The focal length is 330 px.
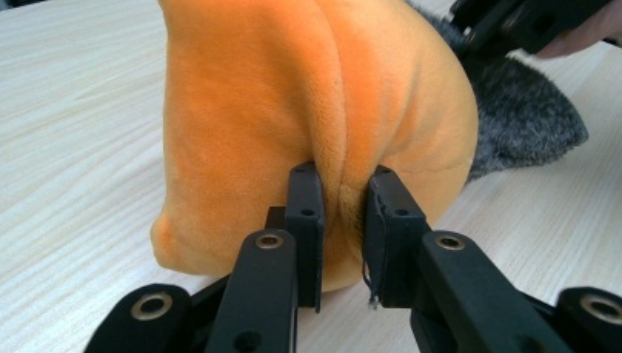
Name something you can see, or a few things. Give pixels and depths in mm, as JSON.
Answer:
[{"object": "orange plush", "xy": [308, 105], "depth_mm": 92}]

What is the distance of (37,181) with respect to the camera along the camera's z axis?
0.185m

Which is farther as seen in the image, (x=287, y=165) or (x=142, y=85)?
(x=142, y=85)

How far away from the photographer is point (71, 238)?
16.5 cm

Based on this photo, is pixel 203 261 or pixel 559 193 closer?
pixel 203 261

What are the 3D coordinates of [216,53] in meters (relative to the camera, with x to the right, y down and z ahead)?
(-0.027, -0.035, 0.093)

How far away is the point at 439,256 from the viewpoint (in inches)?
2.61

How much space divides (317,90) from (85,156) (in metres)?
0.176

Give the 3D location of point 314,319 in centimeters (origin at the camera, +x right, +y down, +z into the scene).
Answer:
(0.2, 6.4, 14.8)

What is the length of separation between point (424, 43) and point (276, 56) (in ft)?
0.158

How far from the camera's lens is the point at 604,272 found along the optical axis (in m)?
0.173

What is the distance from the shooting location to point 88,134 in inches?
8.28

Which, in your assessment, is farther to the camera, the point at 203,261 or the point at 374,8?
the point at 203,261

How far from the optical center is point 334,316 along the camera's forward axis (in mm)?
150

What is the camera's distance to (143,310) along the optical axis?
0.189ft

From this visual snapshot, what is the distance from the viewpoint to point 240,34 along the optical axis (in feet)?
0.297

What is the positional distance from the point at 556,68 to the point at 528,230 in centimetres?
20.5

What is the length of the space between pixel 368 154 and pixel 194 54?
57mm
